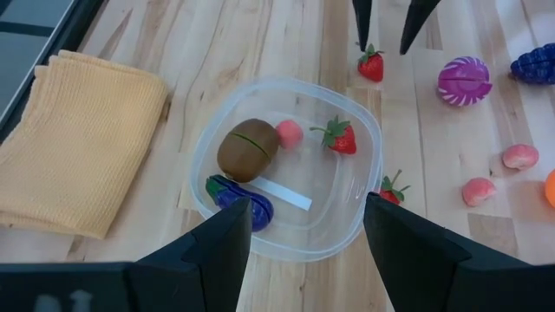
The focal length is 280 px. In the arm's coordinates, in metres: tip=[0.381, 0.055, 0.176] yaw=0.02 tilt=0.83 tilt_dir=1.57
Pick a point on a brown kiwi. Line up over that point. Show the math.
Brown kiwi: pixel (249, 146)
Where the gripper would land: (290, 260)
Error right in the picture ≈ -0.037 m
Error up in the picture ≈ 0.098 m
Picture right, in the arm's axes = (cos(yaw), sin(yaw)) = (cos(0.02), sin(0.02)) = (1.000, 0.020)
Picture up, in the arm's axes = (-sin(yaw), cos(yaw)) = (-0.020, 1.000)
Move = error right × picture right + error up × picture up = -0.037 × (1.000, 0.020) + 0.098 × (-0.020, 1.000) = (-0.039, 0.097) m
New position = tip + move = (0.381, 0.055) + (-0.039, 0.097) = (0.342, 0.152) m
Distance to move = √((-0.039)² + 0.097²) = 0.105 m
Already lined up (within 0.02 m)? 0.105 ≥ 0.02, so no
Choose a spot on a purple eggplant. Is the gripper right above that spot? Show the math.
Purple eggplant: pixel (224, 190)
Where the gripper would land: (290, 260)
Error right in the picture ≈ -0.061 m
Error up in the picture ≈ 0.063 m
Picture right, in the arm's axes = (cos(yaw), sin(yaw)) = (cos(0.02), sin(0.02)) = (1.000, 0.020)
Picture up, in the arm's axes = (-sin(yaw), cos(yaw)) = (-0.020, 1.000)
Move = error right × picture right + error up × picture up = -0.061 × (1.000, 0.020) + 0.063 × (-0.020, 1.000) = (-0.062, 0.062) m
New position = tip + move = (0.381, 0.055) + (-0.062, 0.062) = (0.319, 0.117) m
Distance to move = √((-0.062)² + 0.062²) = 0.088 m
Lined up (within 0.02 m)? 0.088 ≥ 0.02, so no
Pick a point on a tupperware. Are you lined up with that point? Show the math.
Tupperware: pixel (330, 178)
Where the gripper would land: (290, 260)
Error right in the picture ≈ 0.047 m
Error up in the picture ≈ 0.088 m
Picture right, in the arm's axes = (cos(yaw), sin(yaw)) = (cos(0.02), sin(0.02)) = (1.000, 0.020)
Picture up, in the arm's axes = (-sin(yaw), cos(yaw)) = (-0.020, 1.000)
Move = error right × picture right + error up × picture up = 0.047 × (1.000, 0.020) + 0.088 × (-0.020, 1.000) = (0.045, 0.089) m
New position = tip + move = (0.381, 0.055) + (0.045, 0.089) = (0.426, 0.144) m
Distance to move = √(0.045² + 0.089²) = 0.100 m
Lined up (within 0.02 m)? 0.100 ≥ 0.02, so no
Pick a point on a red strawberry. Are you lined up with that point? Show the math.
Red strawberry: pixel (370, 61)
Where the gripper would land: (290, 260)
Error right in the picture ≈ 0.102 m
Error up in the picture ≈ 0.228 m
Picture right, in the arm's axes = (cos(yaw), sin(yaw)) = (cos(0.02), sin(0.02)) = (1.000, 0.020)
Picture up, in the arm's axes = (-sin(yaw), cos(yaw)) = (-0.020, 1.000)
Move = error right × picture right + error up × picture up = 0.102 × (1.000, 0.020) + 0.228 × (-0.020, 1.000) = (0.097, 0.230) m
New position = tip + move = (0.381, 0.055) + (0.097, 0.230) = (0.478, 0.285) m
Distance to move = √(0.097² + 0.230²) = 0.250 m
Lined up (within 0.02 m)? 0.250 ≥ 0.02, so no
